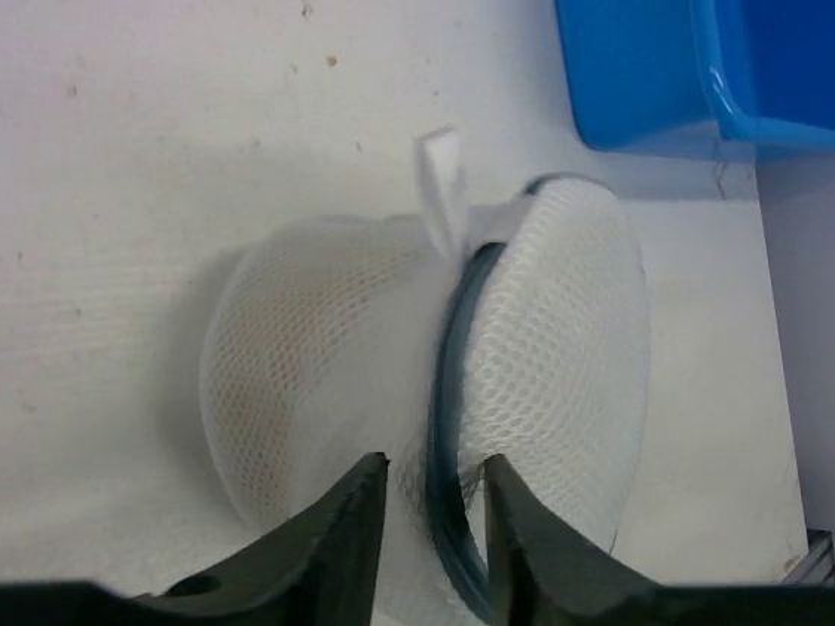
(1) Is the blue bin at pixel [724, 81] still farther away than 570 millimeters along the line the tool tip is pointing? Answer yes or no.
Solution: No.
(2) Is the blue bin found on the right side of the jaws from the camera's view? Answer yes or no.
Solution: Yes.
